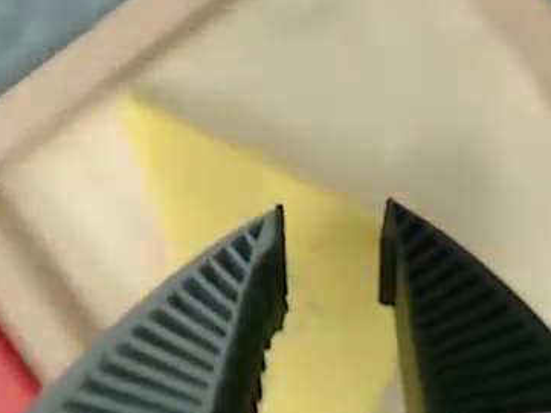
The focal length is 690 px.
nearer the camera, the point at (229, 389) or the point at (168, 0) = point at (229, 389)
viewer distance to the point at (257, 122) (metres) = 0.138
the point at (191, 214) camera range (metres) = 0.139
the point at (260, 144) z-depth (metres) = 0.138
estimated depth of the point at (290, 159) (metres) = 0.137
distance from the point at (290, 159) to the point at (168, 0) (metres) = 0.038
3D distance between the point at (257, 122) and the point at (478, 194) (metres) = 0.046
